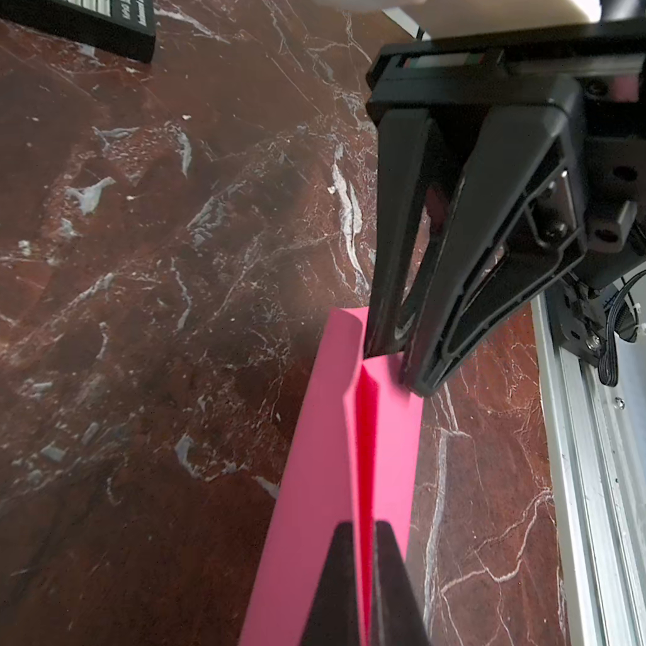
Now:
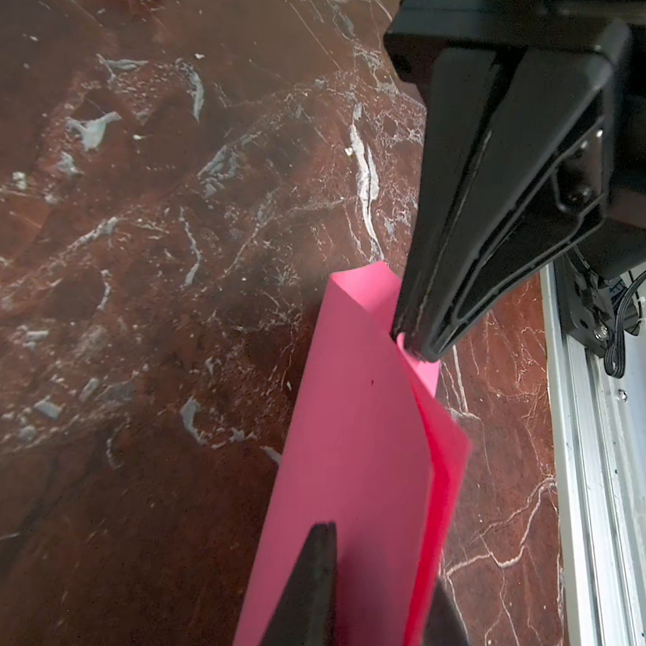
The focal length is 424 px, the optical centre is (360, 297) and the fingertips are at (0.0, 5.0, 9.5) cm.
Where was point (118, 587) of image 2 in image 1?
[119, 616]
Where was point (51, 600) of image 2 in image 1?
[58, 630]
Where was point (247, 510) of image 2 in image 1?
[240, 537]
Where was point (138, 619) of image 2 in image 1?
[138, 645]
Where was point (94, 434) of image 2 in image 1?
[95, 474]
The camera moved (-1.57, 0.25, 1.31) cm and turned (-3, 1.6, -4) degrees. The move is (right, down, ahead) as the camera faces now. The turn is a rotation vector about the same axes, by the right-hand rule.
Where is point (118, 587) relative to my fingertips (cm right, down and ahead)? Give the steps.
Match in image 1: (119, 616)
Lens distortion: small
Without the rotation = (119, 616) rotated by (3, -1.6, 4) degrees = (92, 570)
Disparity in x = 92 − 118 = -26 px
Pixels from centre = 92 − 360 = -268 px
Depth = (focal length × move right − pixels from centre × move ahead) ÷ disparity = (424 × (-1.57) − (-268) × 1.31) ÷ (-26) = (-665.68 − (-351.08)) ÷ (-26) = -314.6 ÷ (-26) = 12.1 cm
Right of the camera ≈ -7.0 cm
Down from the camera ≈ 7.8 cm
Offset = (right, down, depth) − fingertips = (-7.0, 7.8, 12.1) − (0.0, 5.0, 9.5) = (-7.0, 2.8, 2.6) cm
Between the fingers? no
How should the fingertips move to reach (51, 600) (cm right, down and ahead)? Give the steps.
Match in image 1: (58, 630)
Lens distortion: small
Without the rotation = (58, 630) rotated by (3, -1.6, 4) degrees = (30, 580)
Disparity in x = 30 − 51 = -21 px
Pixels from centre = 30 − 360 = -330 px
Depth = (focal length × move right − pixels from centre × move ahead) ÷ disparity = (424 × (-1.57) − (-330) × 1.31) ÷ (-21) = (-665.68 − (-432.3)) ÷ (-21) = -233.38 ÷ (-21) = 11.1 cm
Right of the camera ≈ -8.1 cm
Down from the camera ≈ 7.5 cm
Offset = (right, down, depth) − fingertips = (-8.1, 7.5, 11.1) − (0.0, 5.0, 9.5) = (-8.1, 2.5, 1.6) cm
Between the fingers? no
